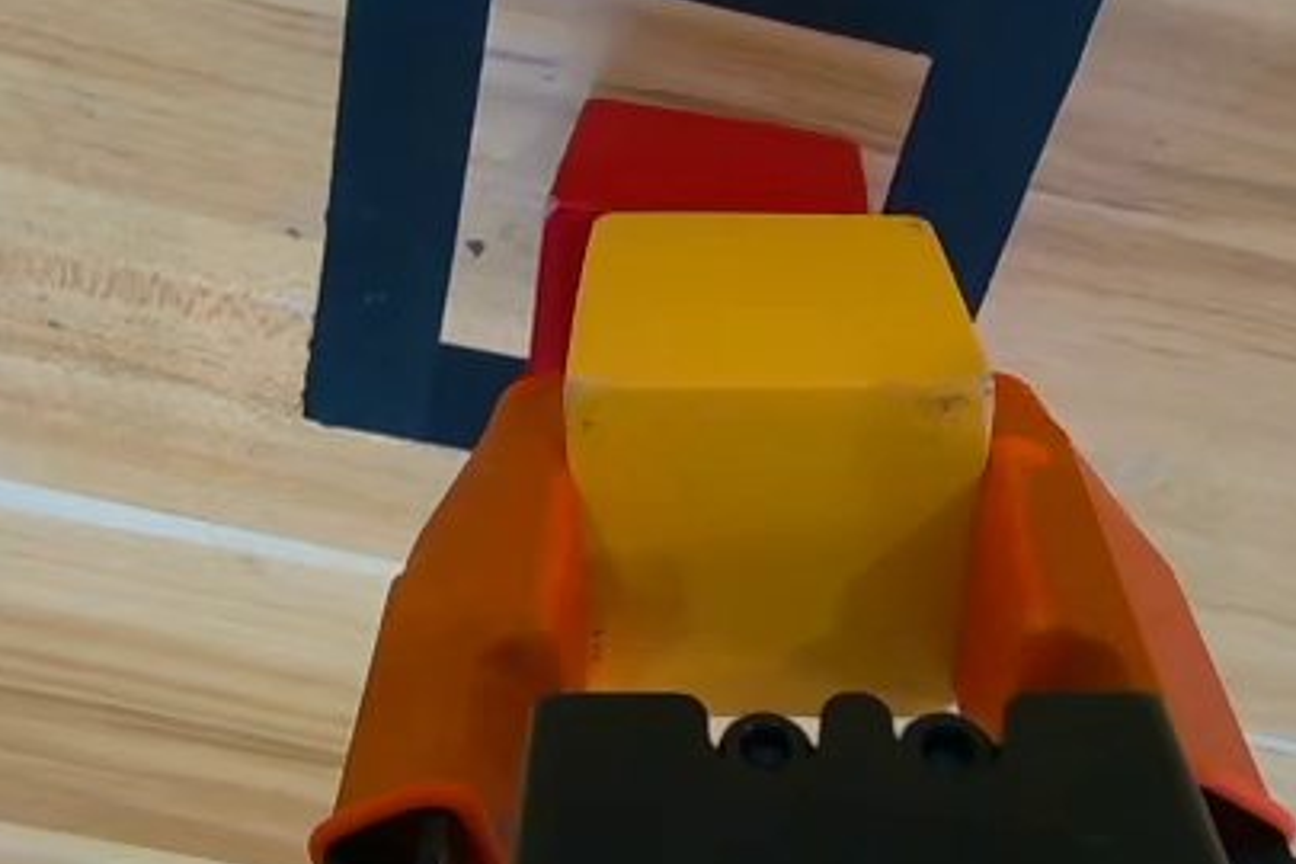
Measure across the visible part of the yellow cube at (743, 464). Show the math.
True span ≈ 4.0 cm
Endpoints: (571, 464), (983, 464)
Apparent span = 983 − 571 = 412 px
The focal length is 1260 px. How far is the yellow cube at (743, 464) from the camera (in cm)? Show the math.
Distance from the camera = focal length × true span ÷ apparent span = 1260 × 4.0 ÷ 412 = 12.2 cm
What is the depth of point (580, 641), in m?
0.121
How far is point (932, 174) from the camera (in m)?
0.186
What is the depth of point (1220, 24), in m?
0.174
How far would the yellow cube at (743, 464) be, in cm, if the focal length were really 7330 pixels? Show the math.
Distance from the camera = focal length × true span ÷ apparent span = 7330 × 4.0 ÷ 412 = 71.2 cm
